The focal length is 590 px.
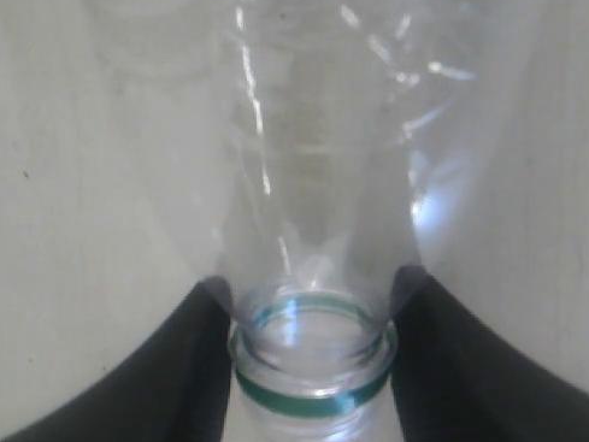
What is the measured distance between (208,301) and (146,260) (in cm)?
4.5

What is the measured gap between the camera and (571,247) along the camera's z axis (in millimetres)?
119

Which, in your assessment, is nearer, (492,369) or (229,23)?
(492,369)

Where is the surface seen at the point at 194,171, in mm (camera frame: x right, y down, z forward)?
(-25, -12, 148)

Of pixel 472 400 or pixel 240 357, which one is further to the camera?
pixel 240 357

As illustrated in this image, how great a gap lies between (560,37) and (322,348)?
0.07 m

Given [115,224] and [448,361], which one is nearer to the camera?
[448,361]

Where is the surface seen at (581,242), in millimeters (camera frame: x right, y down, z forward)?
(57, 4, 118)

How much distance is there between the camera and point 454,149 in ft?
0.41

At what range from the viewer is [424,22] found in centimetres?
11.9

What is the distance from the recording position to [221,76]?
137 mm

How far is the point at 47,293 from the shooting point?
172mm

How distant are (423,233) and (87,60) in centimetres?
8.8

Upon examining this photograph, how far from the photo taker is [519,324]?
0.13m

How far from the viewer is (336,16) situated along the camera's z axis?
12.4 centimetres

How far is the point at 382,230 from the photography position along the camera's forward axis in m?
0.14

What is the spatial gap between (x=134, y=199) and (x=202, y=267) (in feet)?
0.08

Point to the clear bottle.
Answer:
(306, 187)
